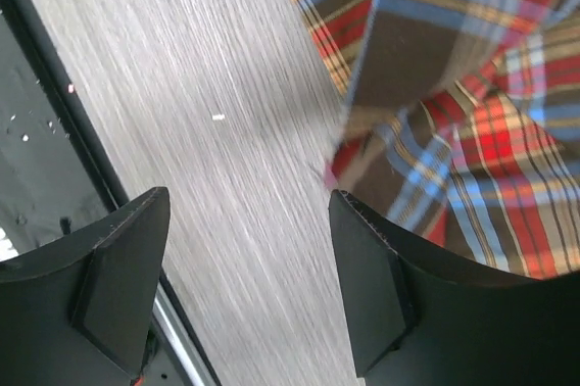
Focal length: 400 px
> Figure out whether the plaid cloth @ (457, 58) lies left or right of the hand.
right
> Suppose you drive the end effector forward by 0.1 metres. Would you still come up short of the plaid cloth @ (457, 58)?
no
